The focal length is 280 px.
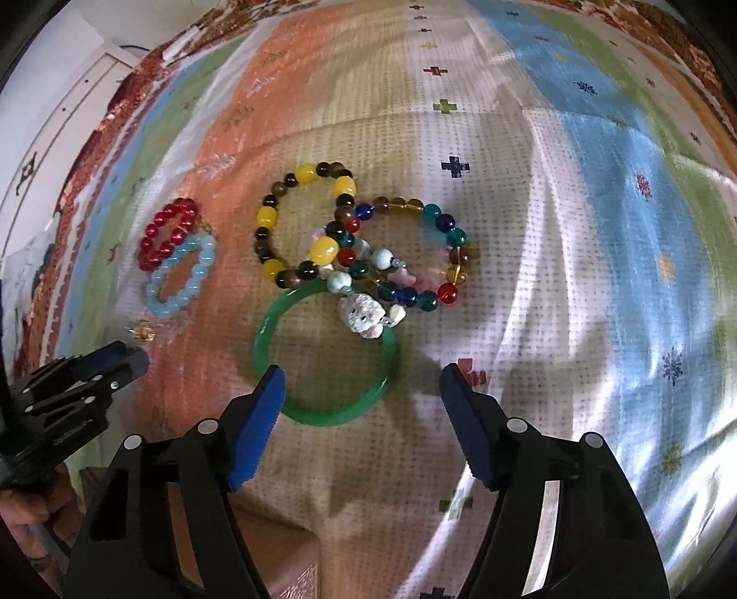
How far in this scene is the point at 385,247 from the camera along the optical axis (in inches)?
5.56

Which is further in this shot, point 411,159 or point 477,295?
point 411,159

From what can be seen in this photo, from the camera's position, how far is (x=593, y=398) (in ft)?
0.315

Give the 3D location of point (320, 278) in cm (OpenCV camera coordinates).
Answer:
(-2.4, -1.2, 14.3)

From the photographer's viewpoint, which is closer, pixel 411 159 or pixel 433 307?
pixel 433 307

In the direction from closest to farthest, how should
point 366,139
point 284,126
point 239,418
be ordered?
point 239,418
point 366,139
point 284,126

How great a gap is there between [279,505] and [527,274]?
0.172 meters

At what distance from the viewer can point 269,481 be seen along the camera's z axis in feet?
0.395

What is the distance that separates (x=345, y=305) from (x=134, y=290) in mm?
202

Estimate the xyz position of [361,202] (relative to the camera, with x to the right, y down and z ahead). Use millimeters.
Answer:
(-3, -56, 151)

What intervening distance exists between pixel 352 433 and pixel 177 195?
0.245 m

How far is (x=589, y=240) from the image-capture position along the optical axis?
0.114 meters

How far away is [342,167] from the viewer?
0.506 ft

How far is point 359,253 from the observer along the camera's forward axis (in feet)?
0.460

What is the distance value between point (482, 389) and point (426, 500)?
0.185 ft

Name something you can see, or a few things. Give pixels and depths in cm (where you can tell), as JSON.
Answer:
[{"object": "multicoloured glass-bead bracelet", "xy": [442, 221]}, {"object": "green smooth bangle", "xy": [323, 415]}, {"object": "yellow-and-dark bead bracelet", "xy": [271, 217]}, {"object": "white fuzzy charm", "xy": [364, 318], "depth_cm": 12.1}]

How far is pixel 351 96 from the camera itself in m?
0.181

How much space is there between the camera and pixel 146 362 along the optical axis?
15.7 cm
